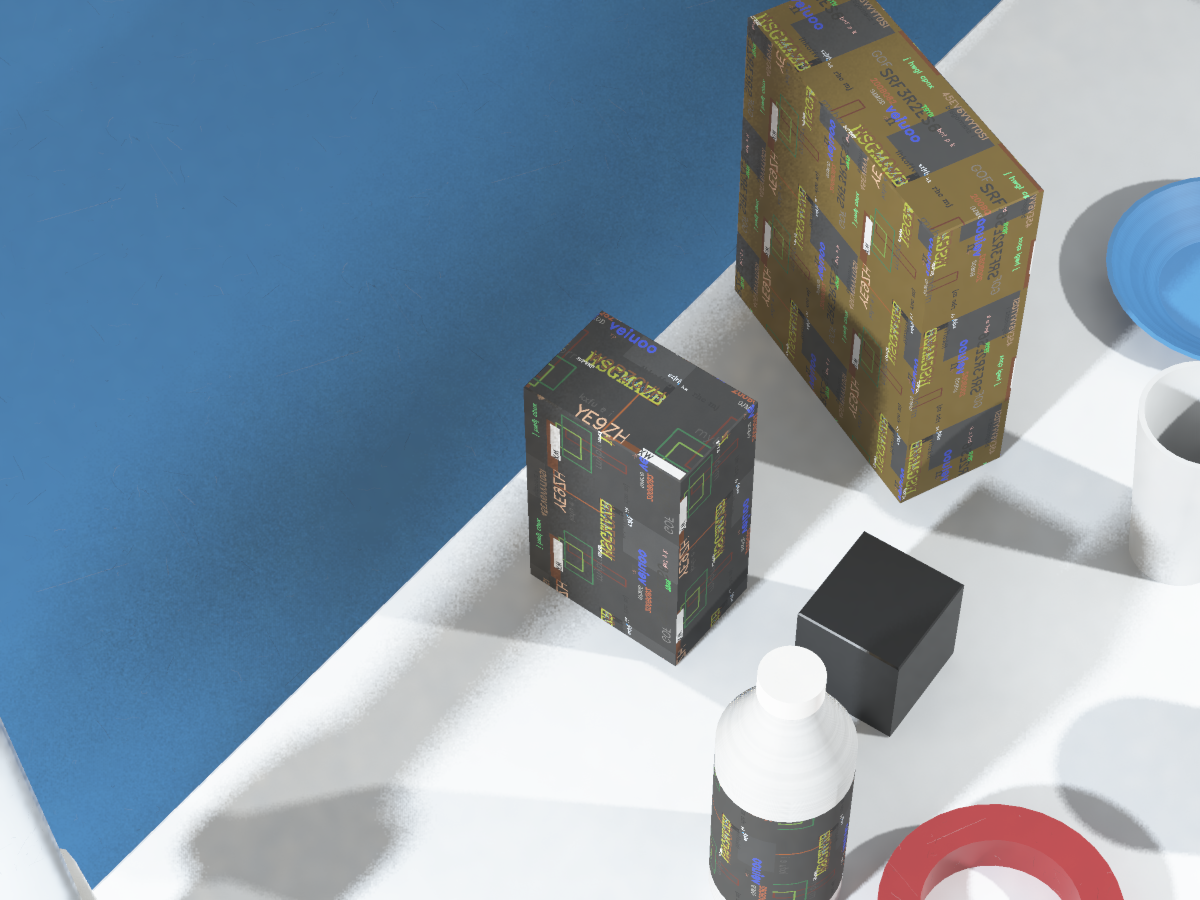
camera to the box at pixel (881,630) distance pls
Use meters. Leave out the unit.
1.44
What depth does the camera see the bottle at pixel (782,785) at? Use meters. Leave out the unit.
1.30
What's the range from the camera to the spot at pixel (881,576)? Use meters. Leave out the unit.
1.46
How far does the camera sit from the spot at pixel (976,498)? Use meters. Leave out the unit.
1.56
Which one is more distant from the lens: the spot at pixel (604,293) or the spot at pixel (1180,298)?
spot at pixel (604,293)
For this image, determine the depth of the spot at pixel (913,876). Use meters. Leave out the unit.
1.40
